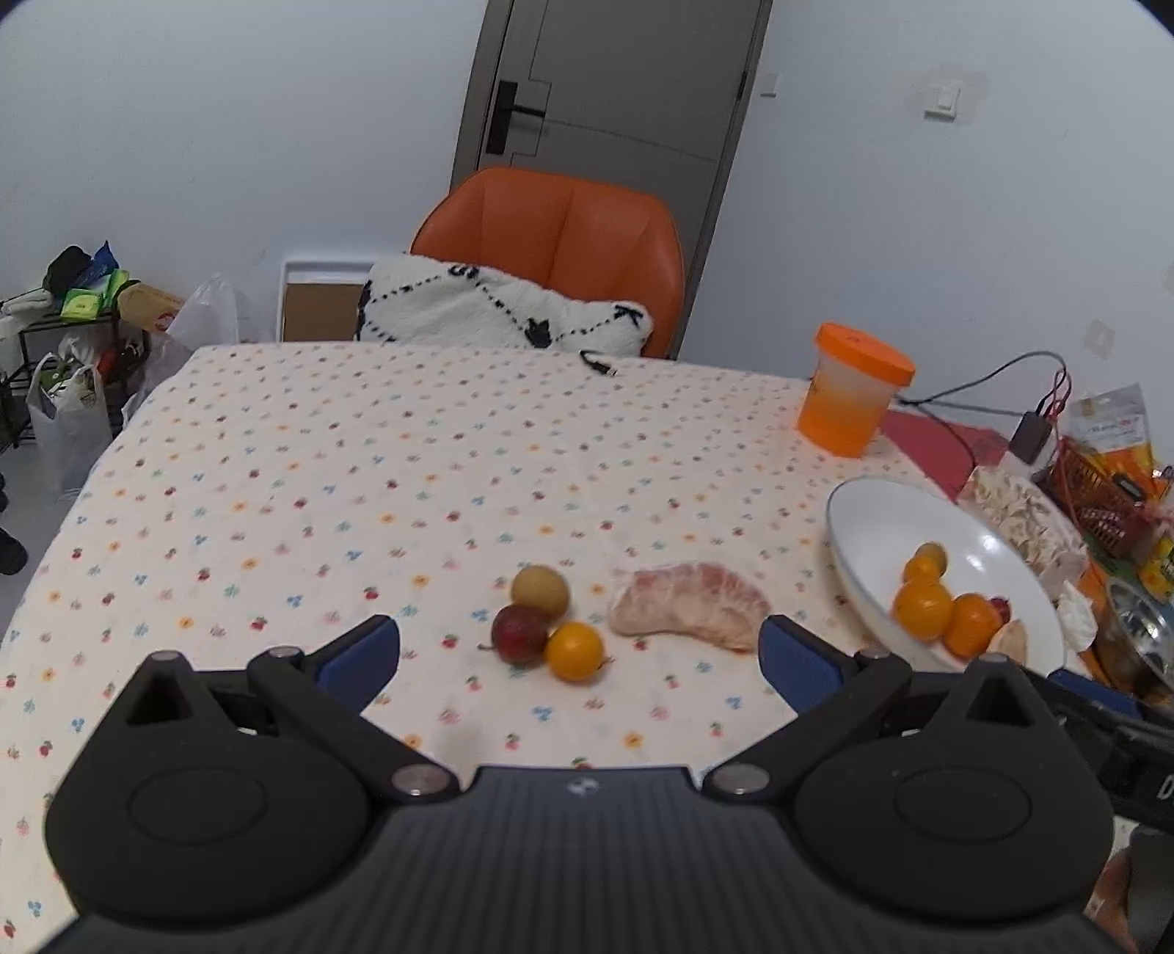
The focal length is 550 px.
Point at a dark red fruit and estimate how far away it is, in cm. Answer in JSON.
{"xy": [519, 630], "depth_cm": 21.5}
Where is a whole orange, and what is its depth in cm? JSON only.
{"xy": [923, 604], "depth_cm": 25.9}
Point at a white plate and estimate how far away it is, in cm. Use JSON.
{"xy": [878, 521], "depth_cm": 34.9}
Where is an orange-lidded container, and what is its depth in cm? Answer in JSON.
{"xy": [862, 372], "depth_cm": 42.0}
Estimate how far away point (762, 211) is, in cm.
140.2
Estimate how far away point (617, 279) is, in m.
0.879
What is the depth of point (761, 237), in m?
1.418
